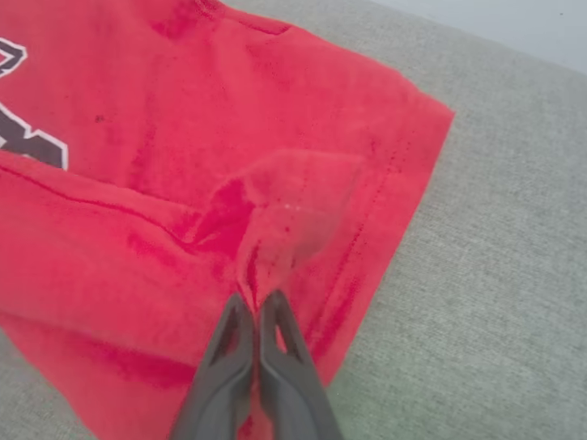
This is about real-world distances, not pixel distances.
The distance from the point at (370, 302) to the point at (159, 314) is eighty-five millimetres.
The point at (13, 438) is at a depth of one hundred thirty-three millimetres.
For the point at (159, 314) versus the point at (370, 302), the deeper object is the point at (370, 302).
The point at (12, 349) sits one hundred forty-three millimetres from the camera.
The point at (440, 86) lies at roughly two hundred forty-four millimetres from the camera.
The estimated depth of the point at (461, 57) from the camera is two hundred sixty-one millimetres.
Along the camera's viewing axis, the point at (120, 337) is one hundred thirty-four millimetres out.
